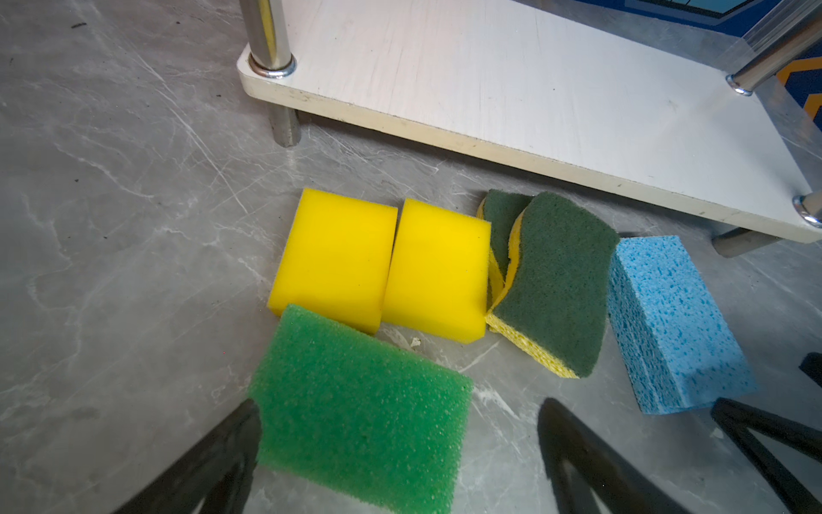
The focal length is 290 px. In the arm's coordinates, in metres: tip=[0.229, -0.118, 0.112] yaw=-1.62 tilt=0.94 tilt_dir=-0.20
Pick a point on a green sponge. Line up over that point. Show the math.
Green sponge: pixel (360, 413)
Where the gripper would land: (373, 413)
Error right in the image ~ -0.007 m
Error up in the image ~ 0.000 m
Image right, in the arm's axes = (cos(yaw), sin(yaw)) = (cos(-1.62), sin(-1.62)) = (-0.049, -0.999)
Image up, in the arm's axes = (-sin(yaw), cos(yaw)) = (0.999, -0.049)
Move = error right * image right + error up * image up = -0.007 * (-0.049, -0.999) + 0.000 * (0.999, -0.049) = (0.000, 0.007) m
New position = tip + move = (0.229, -0.118) + (0.000, 0.007) = (0.229, -0.111) m
Distance to move = sqrt(0.000**2 + 0.007**2) = 0.007 m
Lined up already (within 0.02 m)? 0.007 < 0.02, so yes
